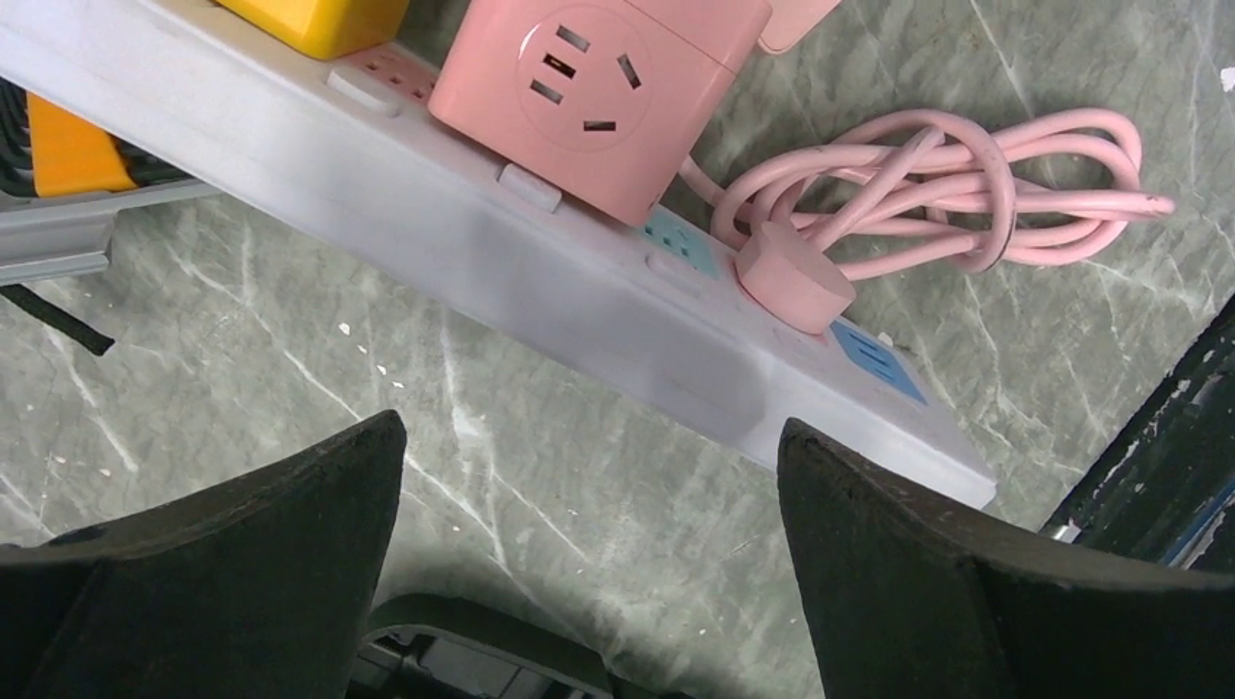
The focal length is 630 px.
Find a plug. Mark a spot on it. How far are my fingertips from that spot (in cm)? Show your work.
Where the fingertips would meet: at (590, 427), depth ≈ 14.9 cm
Plug: at (791, 277), depth ≈ 17.9 cm
Forward = object depth − fingertip depth = 17.9 − 14.9 = 3.0 cm
Right of the fingertips ≈ 5.6 cm
Down from the fingertips ≈ -3.9 cm
Total distance = √(forward² + right² + down²) = √(3.0² + 5.6² + (-3.9)²) = 7.5 cm
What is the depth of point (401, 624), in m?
0.241
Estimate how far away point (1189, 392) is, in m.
0.291
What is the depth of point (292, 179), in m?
0.127
